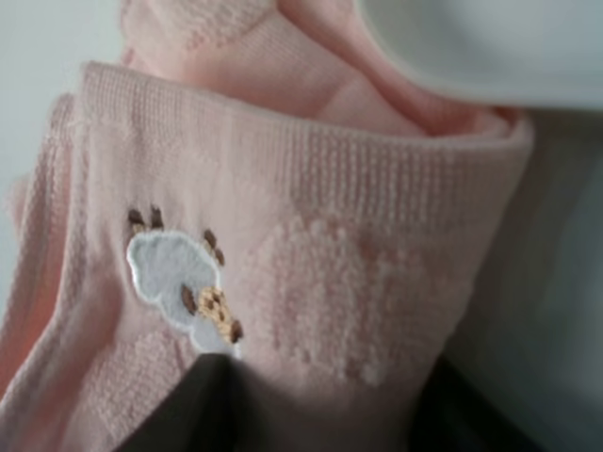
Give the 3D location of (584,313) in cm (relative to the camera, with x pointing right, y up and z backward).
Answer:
(4.0, -1.2, -8.3)

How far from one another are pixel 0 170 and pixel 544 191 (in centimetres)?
21.0

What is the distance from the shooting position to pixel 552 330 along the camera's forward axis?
8.7 cm

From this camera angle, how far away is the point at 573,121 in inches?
3.24

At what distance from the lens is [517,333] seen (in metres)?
0.09

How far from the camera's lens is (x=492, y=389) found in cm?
9.5

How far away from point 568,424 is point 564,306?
0.060 ft

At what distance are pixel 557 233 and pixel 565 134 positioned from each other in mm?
14

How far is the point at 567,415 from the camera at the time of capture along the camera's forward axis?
0.09 meters

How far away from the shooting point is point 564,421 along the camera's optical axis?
8.8 centimetres

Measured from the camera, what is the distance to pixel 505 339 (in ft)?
0.30

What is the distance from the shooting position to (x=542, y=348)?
0.09 metres

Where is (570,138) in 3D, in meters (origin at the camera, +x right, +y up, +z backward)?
(0.038, 0.013, -0.083)

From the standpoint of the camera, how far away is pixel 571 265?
8.4 centimetres

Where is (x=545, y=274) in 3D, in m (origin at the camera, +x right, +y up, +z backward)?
(0.036, -0.007, -0.087)
